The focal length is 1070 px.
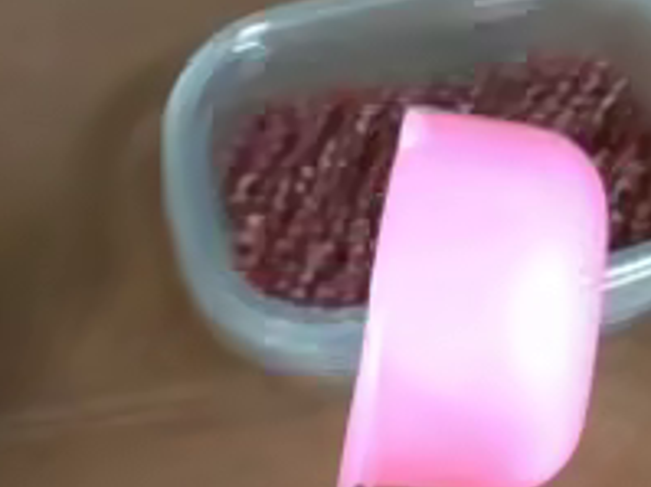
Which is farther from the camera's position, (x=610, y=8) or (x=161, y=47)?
(x=161, y=47)

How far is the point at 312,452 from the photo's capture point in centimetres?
32.7

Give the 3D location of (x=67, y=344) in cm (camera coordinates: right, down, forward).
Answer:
(-8.4, 3.3, 35.4)

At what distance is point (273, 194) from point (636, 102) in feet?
0.39

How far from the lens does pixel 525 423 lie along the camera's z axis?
107 mm

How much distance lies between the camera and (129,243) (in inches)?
14.64

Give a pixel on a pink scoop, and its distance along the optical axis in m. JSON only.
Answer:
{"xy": [475, 302], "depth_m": 0.106}

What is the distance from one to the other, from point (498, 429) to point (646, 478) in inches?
8.93

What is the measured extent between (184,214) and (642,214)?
0.13 meters

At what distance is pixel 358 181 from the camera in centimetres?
31.6

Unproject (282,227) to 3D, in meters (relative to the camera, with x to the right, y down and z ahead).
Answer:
(-0.012, -0.005, 0.310)

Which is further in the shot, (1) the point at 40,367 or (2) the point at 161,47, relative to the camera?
(2) the point at 161,47

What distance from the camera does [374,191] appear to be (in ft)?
1.02

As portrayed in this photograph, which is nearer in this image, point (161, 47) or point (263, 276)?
point (263, 276)

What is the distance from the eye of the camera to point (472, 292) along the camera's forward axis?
4.17 inches

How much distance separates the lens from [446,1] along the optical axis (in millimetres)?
324

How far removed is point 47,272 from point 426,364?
0.28m

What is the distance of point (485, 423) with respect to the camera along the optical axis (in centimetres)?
10.7
